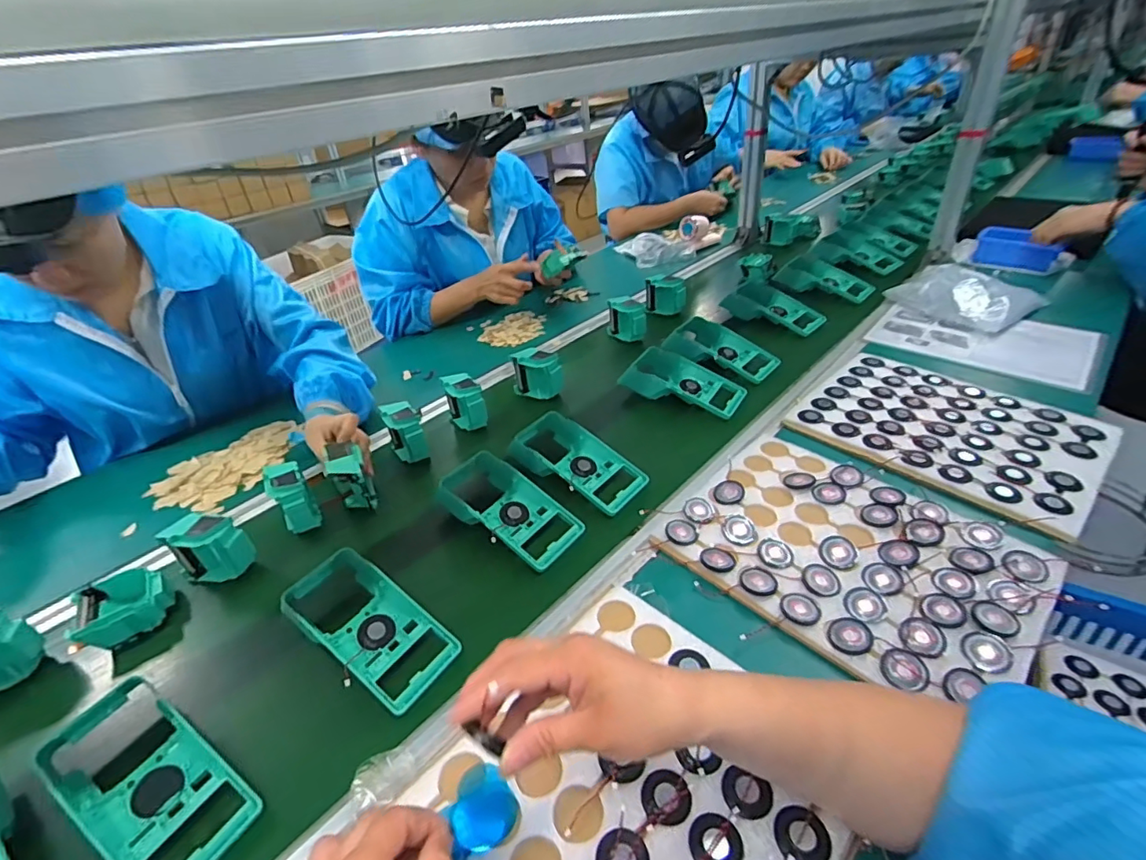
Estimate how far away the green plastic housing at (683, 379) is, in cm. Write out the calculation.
Opposite edges: (632, 363), (738, 408)
Actual size ~ 18.2 cm
Size in pixels = sqrt((738 - 632)**2 + (408 - 363)**2) = 115 px
Focal length ~ 530 px
Distance = focal length * actual size / size in pixels = 530 * 18.2 / 115 = 83.9 cm
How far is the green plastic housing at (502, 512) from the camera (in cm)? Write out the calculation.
Opposite edges: (454, 469), (565, 553)
Actual size ~ 16.6 cm
Size in pixels = sqrt((565 - 454)**2 + (553 - 469)**2) = 139 px
Distance = focal length * actual size / size in pixels = 530 * 16.6 / 139 = 63.3 cm
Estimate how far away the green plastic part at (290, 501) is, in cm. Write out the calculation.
Opposite edges: (275, 464), (307, 532)
Actual size ~ 9.4 cm
Size in pixels = sqrt((307 - 275)**2 + (532 - 464)**2) = 75 px
Distance = focal length * actual size / size in pixels = 530 * 9.4 / 75 = 66.4 cm
